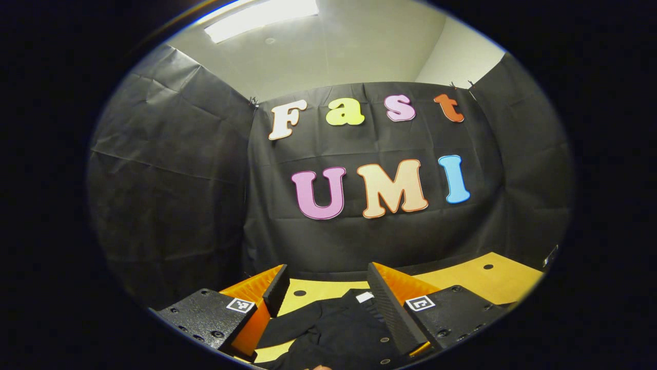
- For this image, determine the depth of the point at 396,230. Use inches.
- 28.1 inches
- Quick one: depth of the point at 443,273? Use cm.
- 47.1 centimetres
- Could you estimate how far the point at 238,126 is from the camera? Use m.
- 0.888 metres
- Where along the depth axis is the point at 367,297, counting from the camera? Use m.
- 0.428 metres
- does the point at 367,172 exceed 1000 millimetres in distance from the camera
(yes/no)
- no
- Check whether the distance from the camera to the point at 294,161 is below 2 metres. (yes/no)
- yes
